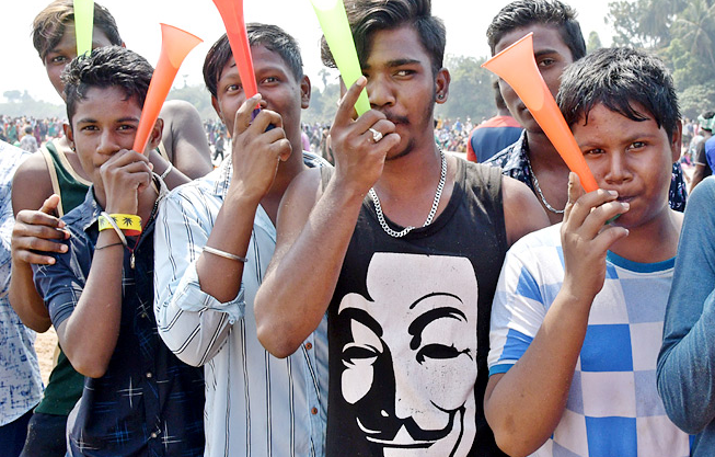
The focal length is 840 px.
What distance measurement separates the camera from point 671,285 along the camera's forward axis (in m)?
1.77

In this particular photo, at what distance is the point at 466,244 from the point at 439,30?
0.65 meters

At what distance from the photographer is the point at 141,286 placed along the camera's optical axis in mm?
2623

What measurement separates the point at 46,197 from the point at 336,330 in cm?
136

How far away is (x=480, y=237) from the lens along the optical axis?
2.10m

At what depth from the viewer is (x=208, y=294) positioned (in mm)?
2193

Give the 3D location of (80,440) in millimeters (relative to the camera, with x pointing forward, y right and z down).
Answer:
(2540, -822, 632)

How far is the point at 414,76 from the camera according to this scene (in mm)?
2216

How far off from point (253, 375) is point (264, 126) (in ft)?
2.23

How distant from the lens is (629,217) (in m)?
1.91

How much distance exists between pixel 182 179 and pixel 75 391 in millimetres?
913

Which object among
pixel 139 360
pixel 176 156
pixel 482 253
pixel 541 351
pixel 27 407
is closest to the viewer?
pixel 541 351

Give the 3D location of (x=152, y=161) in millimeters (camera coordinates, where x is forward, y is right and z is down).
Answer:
(3197, -758, -247)

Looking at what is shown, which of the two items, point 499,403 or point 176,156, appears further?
point 176,156

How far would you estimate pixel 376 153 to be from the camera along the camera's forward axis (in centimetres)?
192

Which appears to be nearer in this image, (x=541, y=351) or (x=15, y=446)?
(x=541, y=351)

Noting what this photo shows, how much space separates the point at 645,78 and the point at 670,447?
0.86 metres

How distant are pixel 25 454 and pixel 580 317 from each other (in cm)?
200

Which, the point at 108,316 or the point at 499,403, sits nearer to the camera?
the point at 499,403

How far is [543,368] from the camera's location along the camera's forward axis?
1.74 meters

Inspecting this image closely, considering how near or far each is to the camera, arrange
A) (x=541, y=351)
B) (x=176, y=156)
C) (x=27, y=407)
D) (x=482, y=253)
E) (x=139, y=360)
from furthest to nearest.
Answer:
(x=176, y=156)
(x=27, y=407)
(x=139, y=360)
(x=482, y=253)
(x=541, y=351)

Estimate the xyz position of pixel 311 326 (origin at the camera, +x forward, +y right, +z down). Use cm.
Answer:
(200, -11, 23)

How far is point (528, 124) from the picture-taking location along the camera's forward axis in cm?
327
